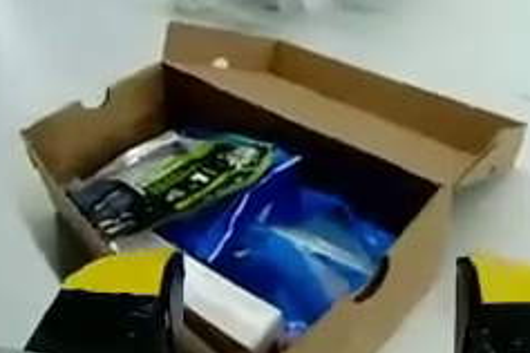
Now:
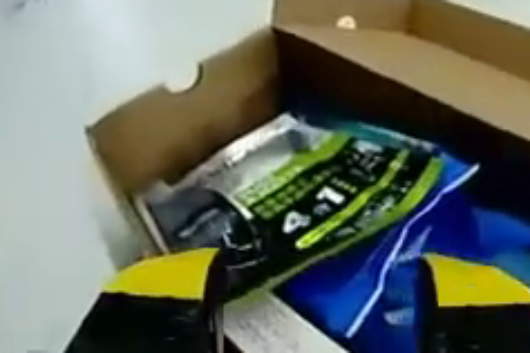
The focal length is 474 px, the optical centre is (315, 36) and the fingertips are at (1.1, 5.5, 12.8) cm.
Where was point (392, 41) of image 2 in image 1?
[255, 77]
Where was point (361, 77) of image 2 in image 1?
[226, 101]
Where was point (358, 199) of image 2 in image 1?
[218, 179]
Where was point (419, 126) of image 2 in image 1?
[264, 133]
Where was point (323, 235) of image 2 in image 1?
[193, 200]
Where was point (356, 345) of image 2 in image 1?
[216, 267]
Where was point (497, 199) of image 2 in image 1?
[318, 182]
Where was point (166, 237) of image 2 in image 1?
[84, 211]
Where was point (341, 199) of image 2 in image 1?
[206, 180]
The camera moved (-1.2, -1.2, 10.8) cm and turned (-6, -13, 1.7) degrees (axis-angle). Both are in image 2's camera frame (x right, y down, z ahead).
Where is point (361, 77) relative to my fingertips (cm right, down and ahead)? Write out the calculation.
In image 1: (226, 101)
Lens distortion: small
Without the rotation = (226, 101) rotated by (6, 13, -1.7) degrees = (336, 51)
Disparity in y = 51 − 77 = -26 px
Pixels from centre = 51 − 36 = 15 px
Depth = (focal length × move down − pixels from centre × move ahead) ÷ disparity = (474 × (-1.2) − 15 × 10.8) ÷ (-26) = (-568.8 − 162) ÷ (-26) = -730.8 ÷ (-26) = 28.1 cm
Right of the camera = (x − centre x) × depth ÷ focal length = (361 − 315) × 28.1 ÷ 474 = 2.7 cm
Down from the camera = (y − centre y) × depth ÷ focal length = (77 − 36) × 28.1 ÷ 474 = 2.4 cm
From the fingertips = (right, down, depth) − fingertips = (2.7, 2.4, 28.1) − (1.1, 5.5, 12.8) = (1.6, -3.1, 15.3) cm
If I closed now, would that point be between the fingertips? no
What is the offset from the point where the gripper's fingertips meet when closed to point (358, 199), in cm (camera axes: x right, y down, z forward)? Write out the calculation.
In image 1: (218, 179)
Lens distortion: small
Without the rotation = (218, 179) rotated by (6, 13, -1.7) degrees = (331, 125)
Disparity in y = 125 − 199 = -74 px
Pixels from centre = 125 − 36 = 89 px
Depth = (focal length × move down − pixels from centre × move ahead) ÷ disparity = (474 × (-1.2) − 89 × 10.8) ÷ (-74) = (-568.8 − 961.2) ÷ (-74) = -1530 ÷ (-74) = 20.7 cm
Right of the camera ≈ 2.0 cm
Down from the camera ≈ 7.5 cm
From the fingertips = (right, down, depth) − fingertips = (2.0, 7.5, 20.7) − (1.1, 5.5, 12.8) = (0.9, 2.0, 7.9) cm
If I closed now, would that point be between the fingertips? no
